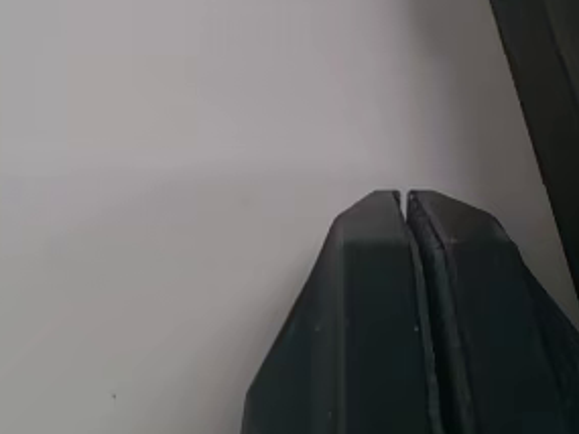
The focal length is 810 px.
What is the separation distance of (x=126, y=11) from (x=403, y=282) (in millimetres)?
61

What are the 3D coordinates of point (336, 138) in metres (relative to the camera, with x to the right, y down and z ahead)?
(0.006, -0.010, 0.106)

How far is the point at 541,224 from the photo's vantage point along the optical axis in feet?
0.347

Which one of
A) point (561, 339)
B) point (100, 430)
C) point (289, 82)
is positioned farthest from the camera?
point (289, 82)

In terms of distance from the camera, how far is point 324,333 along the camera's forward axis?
7.0 centimetres

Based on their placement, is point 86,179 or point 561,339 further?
point 86,179

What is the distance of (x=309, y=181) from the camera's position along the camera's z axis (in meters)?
0.103

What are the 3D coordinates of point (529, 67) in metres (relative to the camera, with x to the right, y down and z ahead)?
(0.032, -0.020, 0.103)

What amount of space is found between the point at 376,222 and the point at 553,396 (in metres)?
0.030

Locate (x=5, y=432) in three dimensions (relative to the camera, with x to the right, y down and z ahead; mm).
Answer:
(-30, 23, 88)

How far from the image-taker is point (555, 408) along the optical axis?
61 mm

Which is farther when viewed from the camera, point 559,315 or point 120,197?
point 120,197

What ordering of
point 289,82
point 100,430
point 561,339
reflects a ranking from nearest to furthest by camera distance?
point 561,339
point 100,430
point 289,82

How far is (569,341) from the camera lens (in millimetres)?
68

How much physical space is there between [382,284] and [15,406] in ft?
0.143

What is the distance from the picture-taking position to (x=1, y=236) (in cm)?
9.6

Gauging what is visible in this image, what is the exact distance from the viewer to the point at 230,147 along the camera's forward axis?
10.4cm

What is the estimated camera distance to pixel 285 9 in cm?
11.5

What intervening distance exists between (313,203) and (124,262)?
0.024 metres

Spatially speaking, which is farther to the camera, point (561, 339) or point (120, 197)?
point (120, 197)

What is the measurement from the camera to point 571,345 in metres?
0.068
